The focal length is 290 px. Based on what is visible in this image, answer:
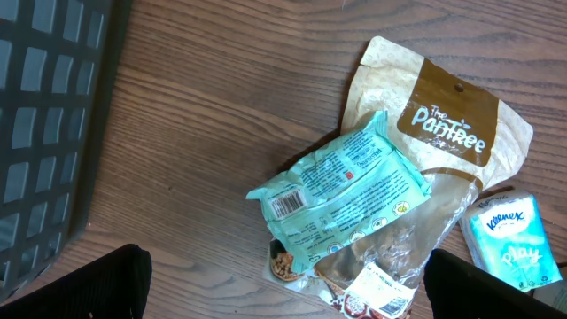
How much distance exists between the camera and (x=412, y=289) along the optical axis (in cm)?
22.1

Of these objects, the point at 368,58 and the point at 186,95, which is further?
the point at 186,95

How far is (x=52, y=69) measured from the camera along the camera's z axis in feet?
0.602

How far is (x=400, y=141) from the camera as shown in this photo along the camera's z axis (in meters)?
0.220

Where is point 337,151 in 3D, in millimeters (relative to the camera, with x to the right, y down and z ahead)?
(40, -7, 217)

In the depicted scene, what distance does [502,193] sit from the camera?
0.764 feet

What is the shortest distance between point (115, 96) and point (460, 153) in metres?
0.300

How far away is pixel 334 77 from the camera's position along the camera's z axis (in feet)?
0.811

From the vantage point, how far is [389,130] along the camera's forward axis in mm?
220

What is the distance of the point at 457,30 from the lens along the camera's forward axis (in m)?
0.232

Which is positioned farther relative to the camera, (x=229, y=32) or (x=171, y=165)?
(x=171, y=165)

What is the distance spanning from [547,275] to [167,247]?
12.95 inches

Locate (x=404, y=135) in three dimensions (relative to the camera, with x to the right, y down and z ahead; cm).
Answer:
(9.1, -1.9, 21.8)

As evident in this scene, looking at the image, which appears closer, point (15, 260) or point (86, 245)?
point (15, 260)

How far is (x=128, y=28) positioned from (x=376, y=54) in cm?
22.1

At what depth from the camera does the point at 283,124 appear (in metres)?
0.258

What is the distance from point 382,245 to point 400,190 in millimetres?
48

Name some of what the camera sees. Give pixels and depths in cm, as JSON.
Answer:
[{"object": "Pantree pouch", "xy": [447, 125], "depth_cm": 20.7}]
